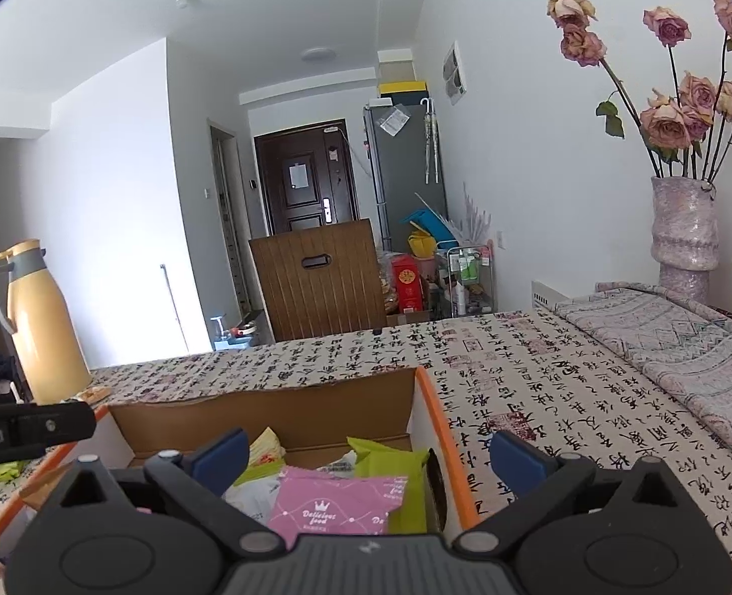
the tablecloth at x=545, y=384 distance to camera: 37.2 centimetres
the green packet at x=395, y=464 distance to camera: 20.8 centimetres
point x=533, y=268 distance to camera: 143.4 centimetres
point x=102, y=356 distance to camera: 270.1 centimetres
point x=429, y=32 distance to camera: 226.2 centimetres
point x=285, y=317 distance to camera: 113.2 centimetres
